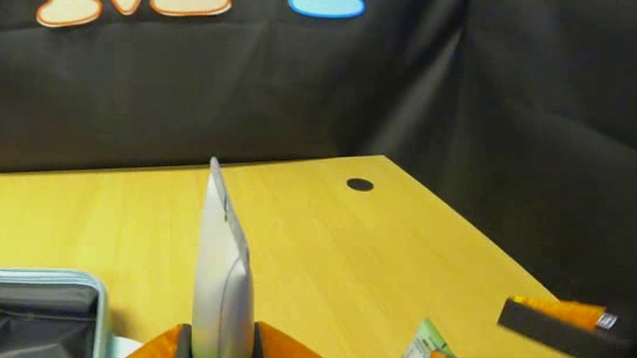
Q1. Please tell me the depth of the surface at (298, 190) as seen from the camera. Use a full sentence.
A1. The camera sees the surface at (298, 190) at a depth of 0.676 metres.

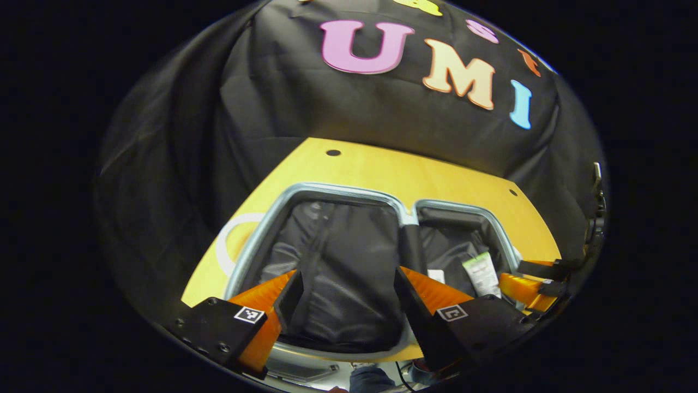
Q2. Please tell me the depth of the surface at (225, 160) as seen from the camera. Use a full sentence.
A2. The camera sees the surface at (225, 160) at a depth of 0.607 metres.

